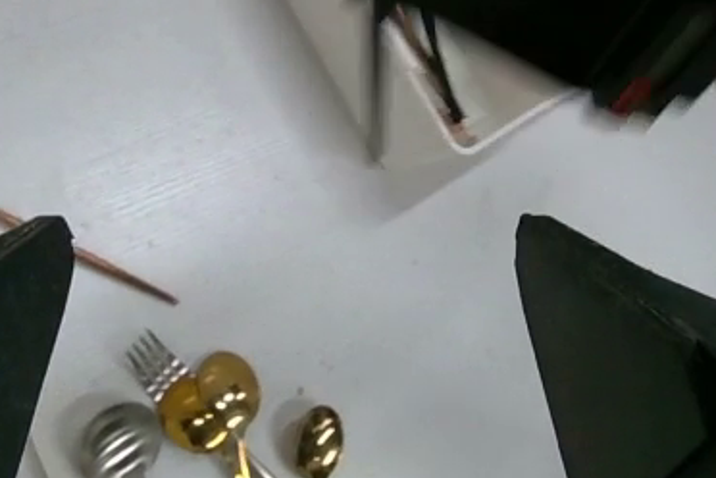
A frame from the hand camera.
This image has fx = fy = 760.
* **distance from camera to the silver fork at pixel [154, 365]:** 0.454 m
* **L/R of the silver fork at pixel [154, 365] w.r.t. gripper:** left
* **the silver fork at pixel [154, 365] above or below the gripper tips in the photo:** below
